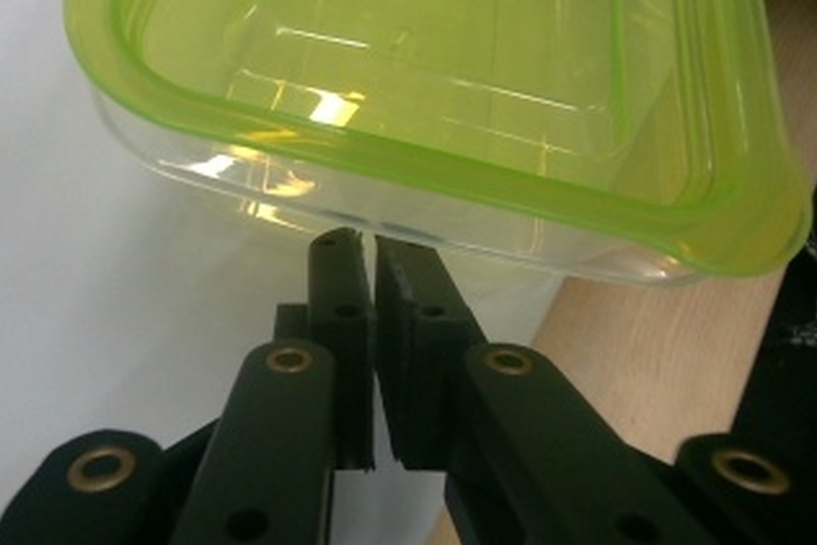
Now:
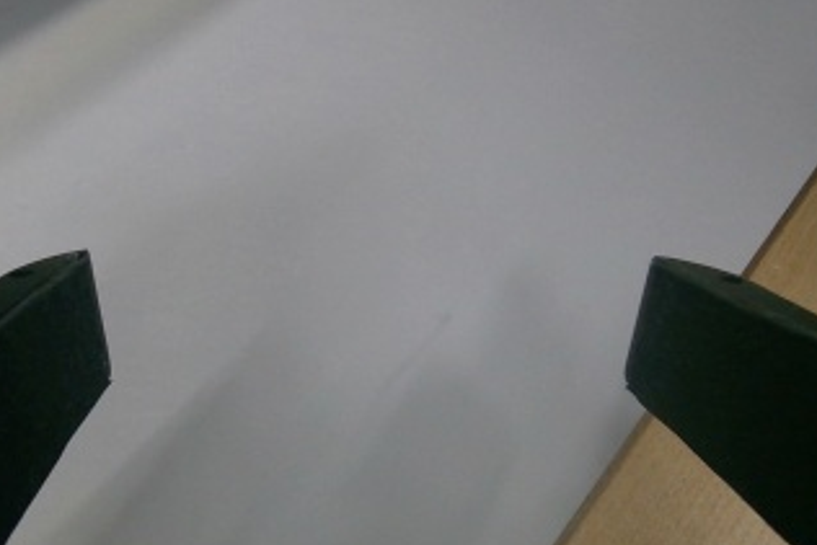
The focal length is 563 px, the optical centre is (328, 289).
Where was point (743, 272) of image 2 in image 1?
hidden
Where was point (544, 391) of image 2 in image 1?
out of view
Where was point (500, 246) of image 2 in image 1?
hidden
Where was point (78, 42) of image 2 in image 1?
out of view
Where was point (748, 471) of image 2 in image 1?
on the gripper
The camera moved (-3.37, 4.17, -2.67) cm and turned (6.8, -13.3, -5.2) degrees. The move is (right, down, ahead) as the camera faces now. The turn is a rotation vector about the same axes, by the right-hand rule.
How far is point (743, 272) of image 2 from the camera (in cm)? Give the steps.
In image 1: hidden, so can't triangulate
Depth by eye ≈ 14.1 cm
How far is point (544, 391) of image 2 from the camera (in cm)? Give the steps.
In image 1: out of view, so can't triangulate
Depth by eye ≈ 12.6 cm
